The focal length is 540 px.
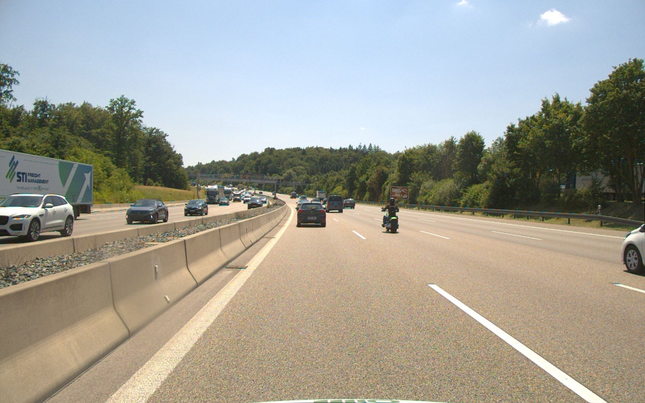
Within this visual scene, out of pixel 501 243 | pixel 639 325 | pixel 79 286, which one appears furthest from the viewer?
pixel 501 243

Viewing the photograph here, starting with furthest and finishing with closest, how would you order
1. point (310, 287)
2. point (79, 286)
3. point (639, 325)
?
point (310, 287), point (639, 325), point (79, 286)

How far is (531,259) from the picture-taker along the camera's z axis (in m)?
14.2

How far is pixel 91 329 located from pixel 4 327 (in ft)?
4.38

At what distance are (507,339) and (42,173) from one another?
34.1m

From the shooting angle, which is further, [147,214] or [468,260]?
[147,214]

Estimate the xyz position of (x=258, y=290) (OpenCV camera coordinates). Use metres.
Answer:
(-1.18, 1.49, 9.22)

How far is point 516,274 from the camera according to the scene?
11.2 meters

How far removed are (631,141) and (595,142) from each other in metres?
3.82

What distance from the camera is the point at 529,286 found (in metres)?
9.70

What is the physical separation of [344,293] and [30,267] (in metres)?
4.59

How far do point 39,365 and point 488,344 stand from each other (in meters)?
4.29

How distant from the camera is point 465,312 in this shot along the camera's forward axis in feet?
24.2

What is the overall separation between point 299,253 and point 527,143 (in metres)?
46.6

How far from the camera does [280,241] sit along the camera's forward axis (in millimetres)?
19903

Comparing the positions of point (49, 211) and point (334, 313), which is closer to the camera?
point (334, 313)

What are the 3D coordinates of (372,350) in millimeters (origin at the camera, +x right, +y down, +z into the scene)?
(448, 1461, 5460)

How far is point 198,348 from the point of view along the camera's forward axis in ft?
18.2

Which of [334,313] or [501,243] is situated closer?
[334,313]

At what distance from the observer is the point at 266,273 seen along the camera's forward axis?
11.4 m

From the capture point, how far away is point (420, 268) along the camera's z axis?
12282 millimetres

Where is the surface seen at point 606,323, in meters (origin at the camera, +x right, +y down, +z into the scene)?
(3.55, 1.52, 6.90)

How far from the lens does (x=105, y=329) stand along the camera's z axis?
541 cm
